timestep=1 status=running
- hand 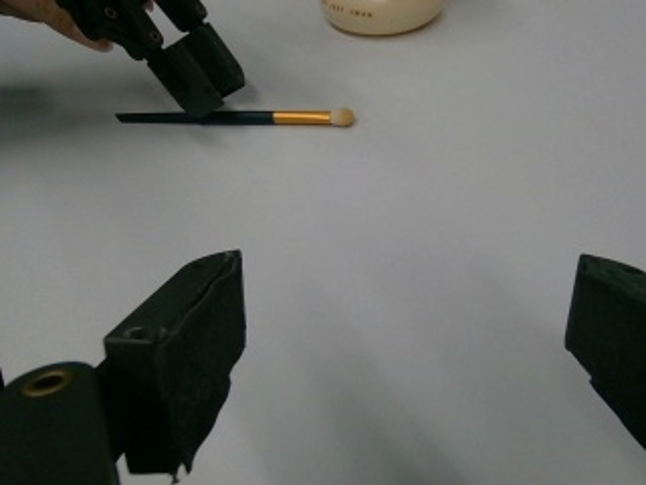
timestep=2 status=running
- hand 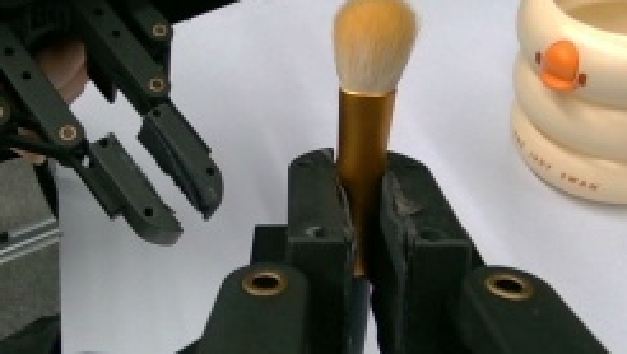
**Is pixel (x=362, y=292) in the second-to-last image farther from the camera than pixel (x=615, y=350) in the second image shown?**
No

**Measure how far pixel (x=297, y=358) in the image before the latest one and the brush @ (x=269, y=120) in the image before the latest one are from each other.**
Around 6.3 inches

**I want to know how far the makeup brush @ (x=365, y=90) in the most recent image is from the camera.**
Around 3.3 inches

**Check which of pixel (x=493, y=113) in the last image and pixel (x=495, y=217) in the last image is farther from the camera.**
Pixel (x=493, y=113) in the last image

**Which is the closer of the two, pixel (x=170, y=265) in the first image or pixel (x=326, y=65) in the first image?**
Pixel (x=170, y=265) in the first image

